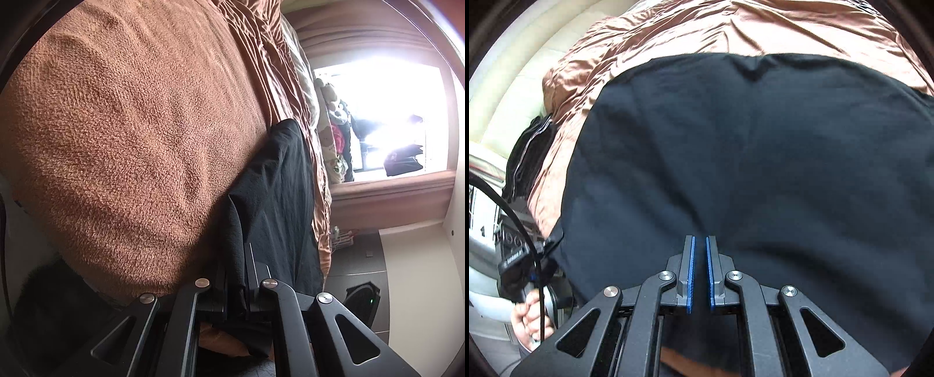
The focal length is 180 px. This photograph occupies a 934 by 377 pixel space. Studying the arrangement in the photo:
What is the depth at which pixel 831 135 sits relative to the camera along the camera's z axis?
11.4 cm

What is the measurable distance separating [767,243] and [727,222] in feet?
0.110

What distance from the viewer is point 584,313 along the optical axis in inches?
1.99

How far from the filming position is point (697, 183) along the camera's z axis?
14.7 centimetres

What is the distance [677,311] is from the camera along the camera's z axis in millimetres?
67

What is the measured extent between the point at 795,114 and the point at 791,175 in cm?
5.7

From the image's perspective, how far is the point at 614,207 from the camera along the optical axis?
0.527ft

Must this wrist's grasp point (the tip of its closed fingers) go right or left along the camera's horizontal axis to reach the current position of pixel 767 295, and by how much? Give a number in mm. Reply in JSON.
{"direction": "right", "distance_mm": 29}

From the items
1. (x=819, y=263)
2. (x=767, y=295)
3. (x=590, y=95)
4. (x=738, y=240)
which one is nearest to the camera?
(x=767, y=295)

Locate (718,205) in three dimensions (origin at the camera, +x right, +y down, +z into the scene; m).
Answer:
(0.014, 0.006, 0.140)

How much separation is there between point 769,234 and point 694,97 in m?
0.148

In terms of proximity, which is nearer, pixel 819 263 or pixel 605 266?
pixel 819 263

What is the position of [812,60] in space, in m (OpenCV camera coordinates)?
(0.125, -0.152, 0.131)

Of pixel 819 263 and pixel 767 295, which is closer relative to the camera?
pixel 767 295

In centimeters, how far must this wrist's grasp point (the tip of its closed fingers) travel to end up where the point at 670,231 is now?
3.0

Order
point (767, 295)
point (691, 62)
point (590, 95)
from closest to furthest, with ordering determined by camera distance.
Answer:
1. point (767, 295)
2. point (691, 62)
3. point (590, 95)

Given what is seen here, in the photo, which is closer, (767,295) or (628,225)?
(767,295)

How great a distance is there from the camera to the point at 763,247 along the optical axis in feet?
0.393

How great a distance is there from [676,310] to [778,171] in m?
0.114

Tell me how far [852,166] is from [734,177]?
9.7 centimetres

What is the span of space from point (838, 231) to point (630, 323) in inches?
5.14

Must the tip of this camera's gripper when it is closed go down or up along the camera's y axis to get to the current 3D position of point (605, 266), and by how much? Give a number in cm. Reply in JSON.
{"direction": "down", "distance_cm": 2.8}

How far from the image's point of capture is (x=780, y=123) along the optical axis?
0.133m

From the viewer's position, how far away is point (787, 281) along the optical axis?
104 mm

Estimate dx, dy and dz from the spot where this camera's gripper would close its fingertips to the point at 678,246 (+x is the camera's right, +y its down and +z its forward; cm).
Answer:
(-1.8, 0.1, 0.7)

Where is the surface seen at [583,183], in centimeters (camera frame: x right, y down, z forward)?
(-13.2, -1.6, 17.8)

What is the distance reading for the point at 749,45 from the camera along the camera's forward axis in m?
0.187
